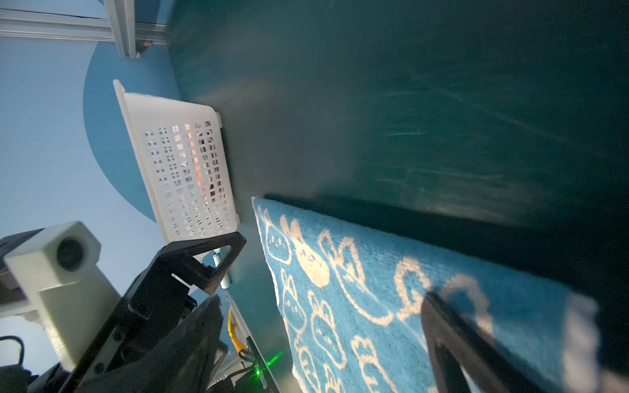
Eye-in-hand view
If the end effector should aim straight at the white basket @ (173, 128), what in-plane move is needed in centimetres? -> left by 17.1, then up by 2.1
find the forward offset of the white basket from the fingertips along the tool axis
Measure in centimetres. -> 20.9
Which direction, left or right, aligns the end effector with the cloth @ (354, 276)? -> right
How far forward, along the gripper's axis, is the cloth from the tips of the jaws in centimetres? -> 3.5
